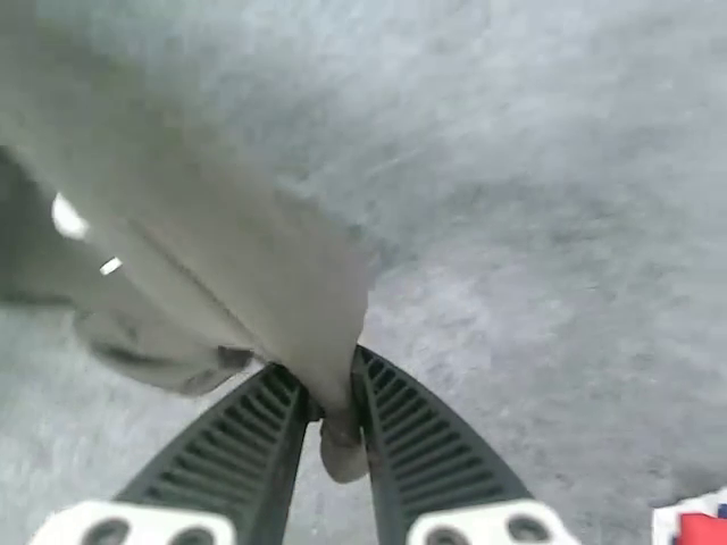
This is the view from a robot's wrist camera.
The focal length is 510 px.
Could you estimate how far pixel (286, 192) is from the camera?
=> 10.0 in
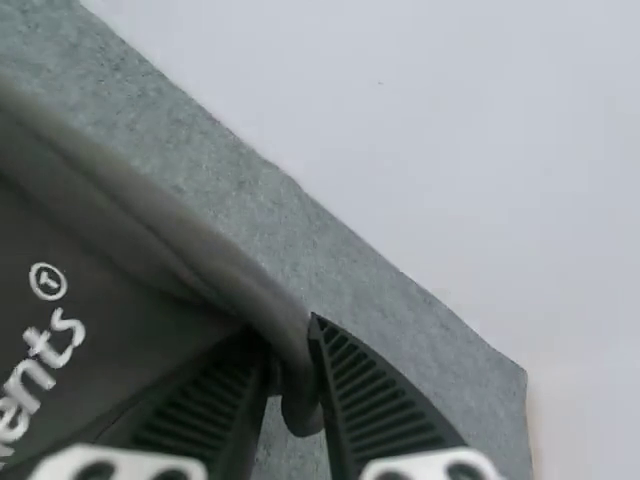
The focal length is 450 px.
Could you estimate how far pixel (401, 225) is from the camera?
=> 17.9 in
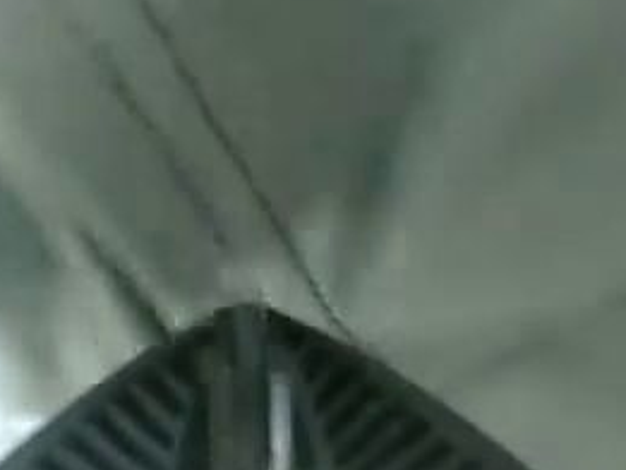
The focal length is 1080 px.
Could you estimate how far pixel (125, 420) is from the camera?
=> 4.3 in
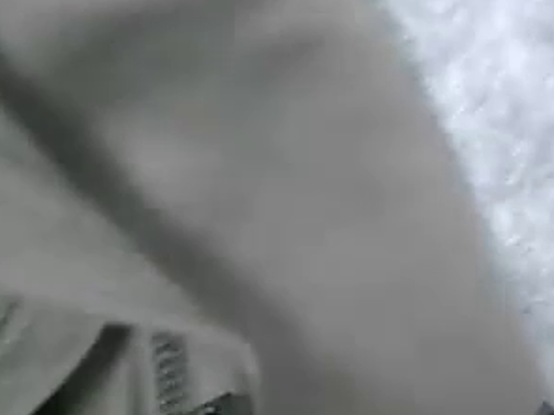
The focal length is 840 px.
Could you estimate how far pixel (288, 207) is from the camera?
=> 5.6 in
